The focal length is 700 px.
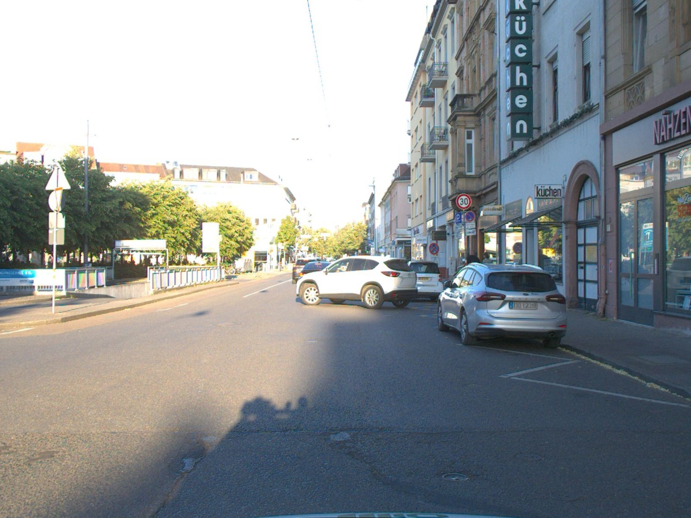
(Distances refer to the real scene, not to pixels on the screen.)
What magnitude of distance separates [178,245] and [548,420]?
56245mm

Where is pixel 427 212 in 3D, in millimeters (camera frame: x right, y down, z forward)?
(6641, -3617, 56375)

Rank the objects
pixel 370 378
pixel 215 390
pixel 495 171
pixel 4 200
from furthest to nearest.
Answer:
pixel 4 200
pixel 495 171
pixel 370 378
pixel 215 390

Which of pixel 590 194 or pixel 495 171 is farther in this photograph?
pixel 495 171

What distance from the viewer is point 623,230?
16.6 m

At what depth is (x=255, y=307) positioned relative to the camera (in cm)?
2219

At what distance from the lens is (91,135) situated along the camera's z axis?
4933cm

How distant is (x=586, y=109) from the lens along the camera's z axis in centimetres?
1854

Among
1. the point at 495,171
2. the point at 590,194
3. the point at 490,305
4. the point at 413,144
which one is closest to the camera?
the point at 490,305

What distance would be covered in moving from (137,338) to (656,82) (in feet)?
39.3

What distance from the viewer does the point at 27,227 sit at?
42.6 m

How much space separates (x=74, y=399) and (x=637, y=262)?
41.9ft

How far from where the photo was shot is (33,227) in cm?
4283

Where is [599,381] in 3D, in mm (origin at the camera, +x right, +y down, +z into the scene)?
(3279, 1511, 8976)

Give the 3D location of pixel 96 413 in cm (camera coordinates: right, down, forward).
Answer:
(-240, 142, 679)

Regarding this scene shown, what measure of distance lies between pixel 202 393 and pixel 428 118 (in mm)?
49901

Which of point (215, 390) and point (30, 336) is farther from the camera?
point (30, 336)

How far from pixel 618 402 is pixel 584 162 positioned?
1280 cm

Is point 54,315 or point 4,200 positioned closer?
point 54,315

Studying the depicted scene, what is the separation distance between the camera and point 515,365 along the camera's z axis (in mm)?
10121

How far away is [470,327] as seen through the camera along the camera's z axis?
41.2ft

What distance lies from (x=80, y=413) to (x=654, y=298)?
1248 cm

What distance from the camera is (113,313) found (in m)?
22.4
